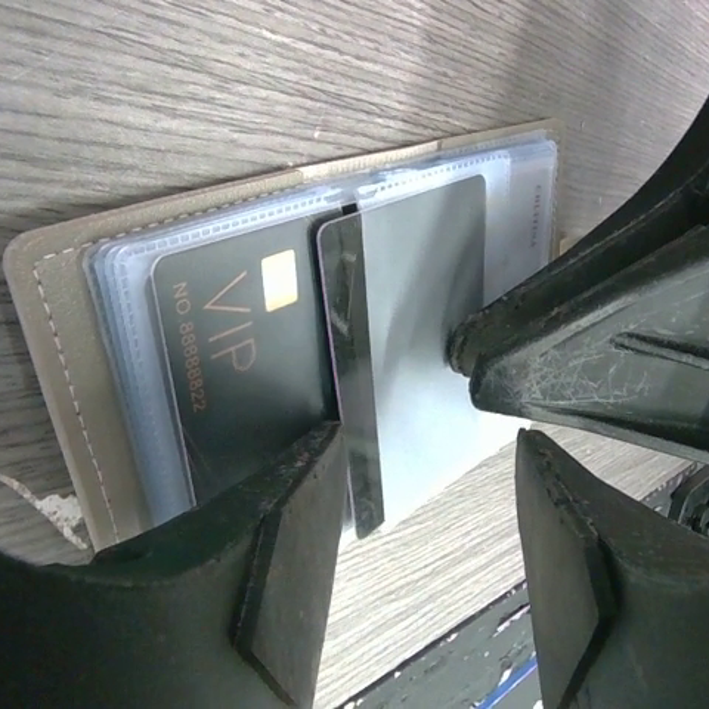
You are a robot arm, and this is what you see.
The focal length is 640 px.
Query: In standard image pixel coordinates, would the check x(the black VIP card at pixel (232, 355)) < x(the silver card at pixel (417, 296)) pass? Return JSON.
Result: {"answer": "yes"}
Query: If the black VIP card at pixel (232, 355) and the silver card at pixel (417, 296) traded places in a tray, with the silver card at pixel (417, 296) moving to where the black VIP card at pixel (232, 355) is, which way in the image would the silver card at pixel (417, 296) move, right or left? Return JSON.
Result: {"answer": "left"}
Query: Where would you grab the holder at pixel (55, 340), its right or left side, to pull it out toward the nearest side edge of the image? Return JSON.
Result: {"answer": "left"}
